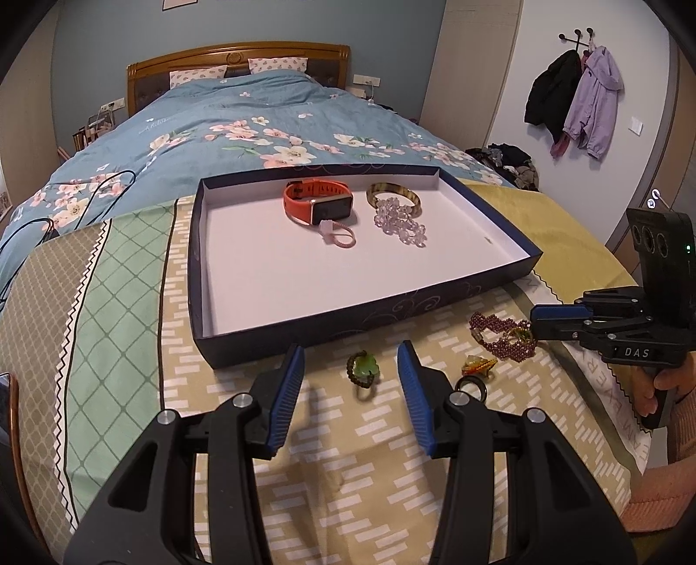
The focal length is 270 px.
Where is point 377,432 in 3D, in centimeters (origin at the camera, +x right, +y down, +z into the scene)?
(1.4, 7.8, 12.2)

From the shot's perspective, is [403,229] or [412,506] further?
[403,229]

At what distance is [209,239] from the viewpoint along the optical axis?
0.205 meters

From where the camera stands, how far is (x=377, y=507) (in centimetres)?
9.3

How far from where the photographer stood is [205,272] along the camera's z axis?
177 mm

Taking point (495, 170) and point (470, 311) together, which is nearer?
point (470, 311)

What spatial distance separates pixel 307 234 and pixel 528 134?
191.2cm

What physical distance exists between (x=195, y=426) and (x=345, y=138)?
0.890 m

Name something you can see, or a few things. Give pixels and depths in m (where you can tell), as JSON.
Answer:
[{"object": "tortoiseshell bangle", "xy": [393, 189]}, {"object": "green ring", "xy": [363, 370]}, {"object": "dark blue tray", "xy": [348, 311], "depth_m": 0.140}, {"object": "patterned cloth", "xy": [130, 304], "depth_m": 0.146}, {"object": "yellow stone", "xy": [476, 365], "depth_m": 0.147}, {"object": "purple bead bracelet", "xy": [500, 334]}]

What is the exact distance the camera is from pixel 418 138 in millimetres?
925

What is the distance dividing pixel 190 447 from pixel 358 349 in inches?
4.40

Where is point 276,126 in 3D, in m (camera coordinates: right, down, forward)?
(-0.236, -0.490, 0.727)

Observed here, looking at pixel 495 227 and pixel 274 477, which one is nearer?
pixel 274 477

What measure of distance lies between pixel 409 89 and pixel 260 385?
9.179ft

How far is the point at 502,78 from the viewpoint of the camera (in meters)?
1.307

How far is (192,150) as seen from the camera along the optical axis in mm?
448

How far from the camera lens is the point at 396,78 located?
6.382 feet

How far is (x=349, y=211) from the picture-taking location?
0.246m
